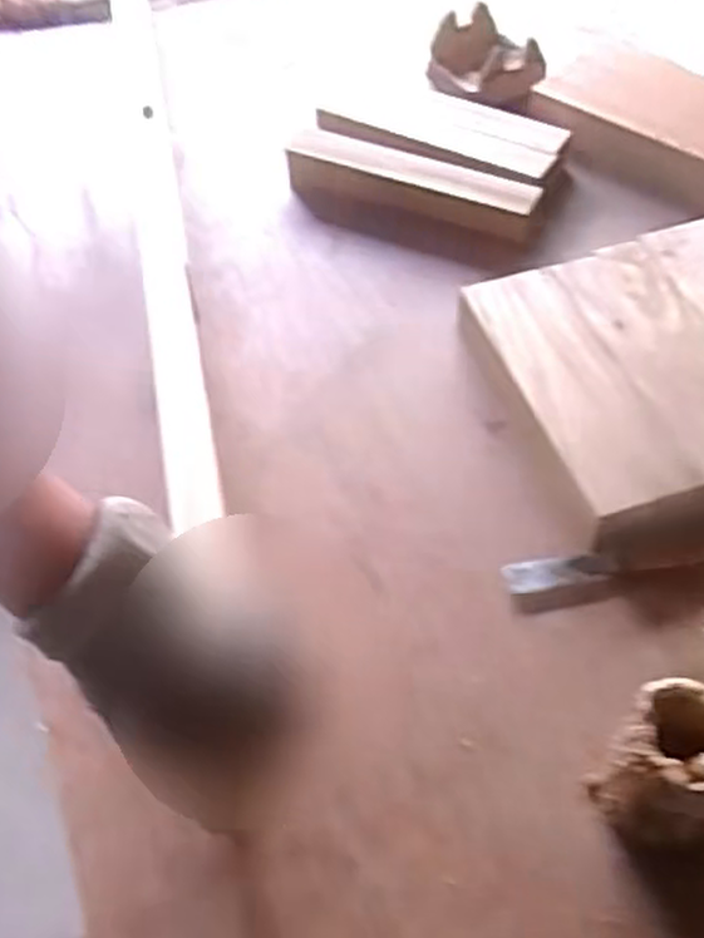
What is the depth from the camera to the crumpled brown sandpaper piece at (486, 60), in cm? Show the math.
Opposite edges: (428, 63), (546, 63)
Physical size parallel to the image plane ~ 12.6 cm
Size in the image = 546 - 428 = 118 px
Focal length ~ 930 px
Depth = focal length * physical size / size in the image = 930 * 12.6 / 118 = 99.3 cm
